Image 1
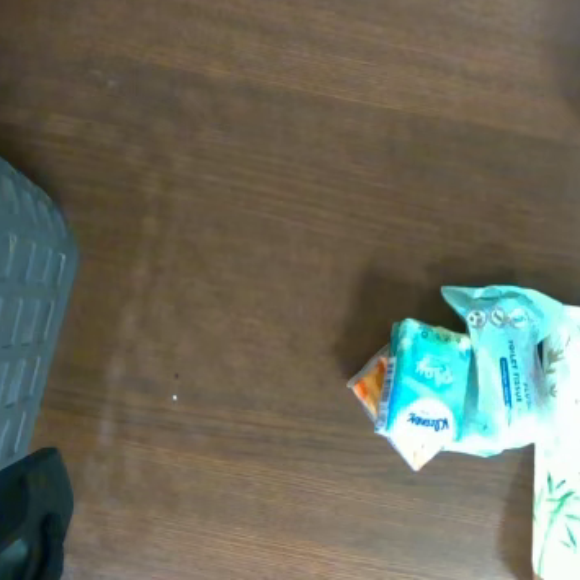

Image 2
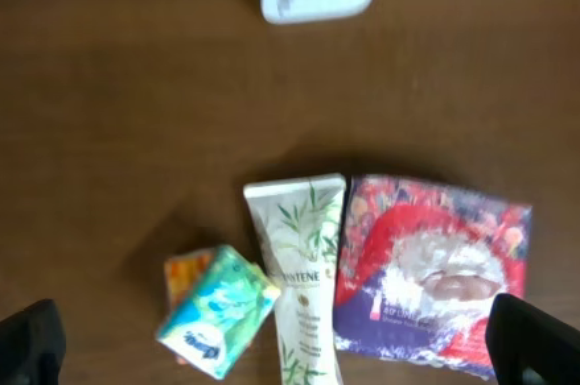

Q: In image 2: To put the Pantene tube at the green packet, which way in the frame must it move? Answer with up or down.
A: Down
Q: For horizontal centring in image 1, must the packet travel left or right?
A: Left
